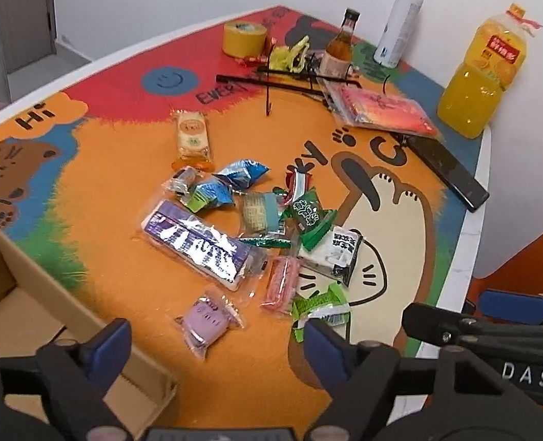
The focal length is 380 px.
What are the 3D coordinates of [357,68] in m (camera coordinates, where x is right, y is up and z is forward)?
(0.192, 0.323, 0.760)

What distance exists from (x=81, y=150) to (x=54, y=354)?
1.384ft

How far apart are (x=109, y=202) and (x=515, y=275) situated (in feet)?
2.892

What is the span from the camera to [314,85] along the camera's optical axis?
659 mm

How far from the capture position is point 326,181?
50.4cm

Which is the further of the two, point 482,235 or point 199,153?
point 482,235

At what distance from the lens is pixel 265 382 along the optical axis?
0.321m

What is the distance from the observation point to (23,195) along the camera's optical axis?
1.233ft

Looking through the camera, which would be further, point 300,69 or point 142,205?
point 300,69

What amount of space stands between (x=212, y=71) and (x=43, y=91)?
286mm

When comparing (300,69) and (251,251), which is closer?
(251,251)

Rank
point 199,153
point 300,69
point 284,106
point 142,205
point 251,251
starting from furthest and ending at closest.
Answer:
point 300,69, point 284,106, point 199,153, point 142,205, point 251,251

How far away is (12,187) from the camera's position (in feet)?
1.241

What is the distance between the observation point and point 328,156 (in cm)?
53.8

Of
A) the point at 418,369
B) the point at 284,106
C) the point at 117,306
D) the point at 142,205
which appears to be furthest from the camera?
the point at 284,106

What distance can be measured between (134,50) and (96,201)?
1.209ft

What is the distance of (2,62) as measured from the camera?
740mm

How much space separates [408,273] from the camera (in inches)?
17.43

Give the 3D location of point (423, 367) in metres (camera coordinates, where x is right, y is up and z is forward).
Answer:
(0.042, -0.039, 0.092)

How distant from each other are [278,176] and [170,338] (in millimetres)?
250

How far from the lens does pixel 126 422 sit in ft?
0.856

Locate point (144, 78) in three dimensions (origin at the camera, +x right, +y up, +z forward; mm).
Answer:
(-199, 234, 565)

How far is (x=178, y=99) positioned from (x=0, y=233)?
371 mm
